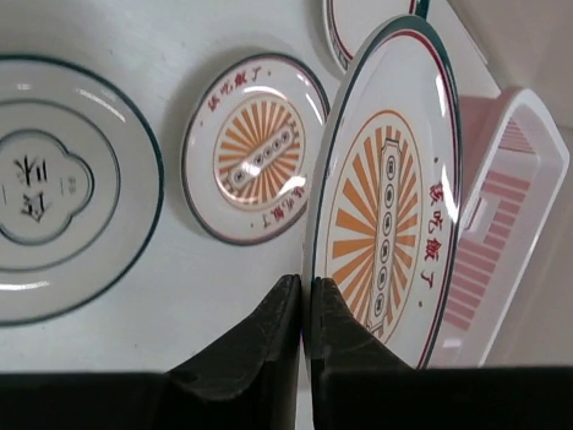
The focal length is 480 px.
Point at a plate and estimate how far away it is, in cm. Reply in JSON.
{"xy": [47, 165], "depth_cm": 31.5}
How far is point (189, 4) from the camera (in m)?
0.352
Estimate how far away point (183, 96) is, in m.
0.375
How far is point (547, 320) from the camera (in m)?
0.871
